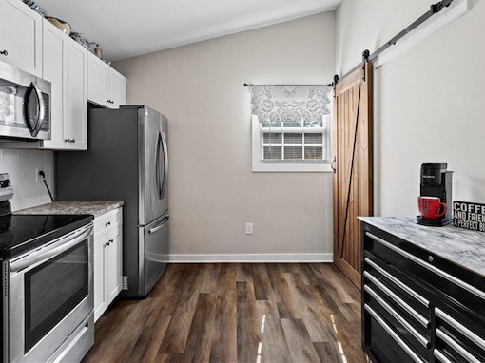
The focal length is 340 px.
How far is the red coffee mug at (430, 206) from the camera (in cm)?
179.5
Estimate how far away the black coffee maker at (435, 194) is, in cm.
188.3
